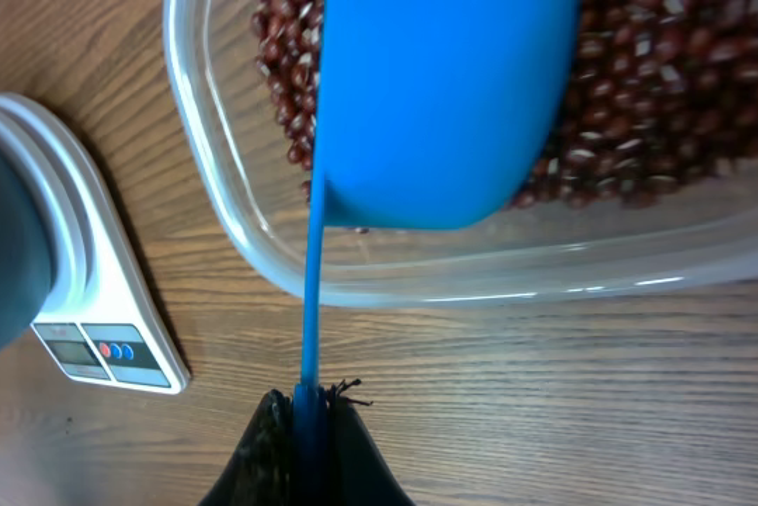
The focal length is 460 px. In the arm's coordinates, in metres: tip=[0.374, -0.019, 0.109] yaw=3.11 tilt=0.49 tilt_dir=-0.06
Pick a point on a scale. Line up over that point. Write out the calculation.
Scale: pixel (97, 325)
Going straight down, the gripper lands at: (398, 311)
Error right in the image ~ -0.233 m
Error up in the image ~ -0.107 m
Image right, in the arm's axes = (cos(yaw), sin(yaw)) = (cos(3.11), sin(3.11)) = (-1.000, 0.032)
Image up, in the arm's axes = (-sin(yaw), cos(yaw)) = (-0.032, -1.000)
Move = error right * image right + error up * image up = -0.233 * (-1.000, 0.032) + (-0.107) * (-0.032, -1.000) = (0.236, 0.100) m
New position = tip + move = (0.374, -0.019) + (0.236, 0.100) = (0.610, 0.081) m
Length of the move = sqrt(0.236**2 + 0.100**2) = 0.256 m
Lined up before the move (within 0.02 m)? 0.256 >= 0.02, so no
